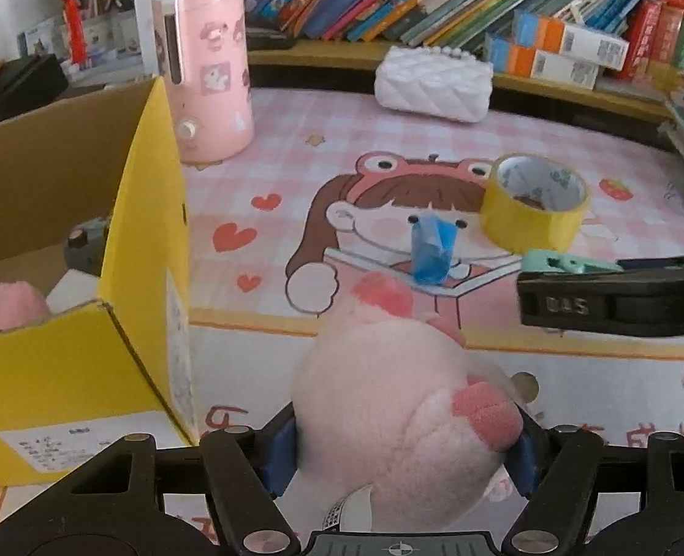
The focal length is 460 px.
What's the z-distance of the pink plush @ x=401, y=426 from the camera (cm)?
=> 10.7 centimetres
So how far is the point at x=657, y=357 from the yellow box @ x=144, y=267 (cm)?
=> 30.7 centimetres
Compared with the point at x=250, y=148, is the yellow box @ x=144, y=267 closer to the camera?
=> yes
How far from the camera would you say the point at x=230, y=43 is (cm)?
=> 34.6 centimetres
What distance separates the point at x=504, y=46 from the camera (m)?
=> 0.480 metres
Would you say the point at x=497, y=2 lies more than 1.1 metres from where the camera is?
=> no
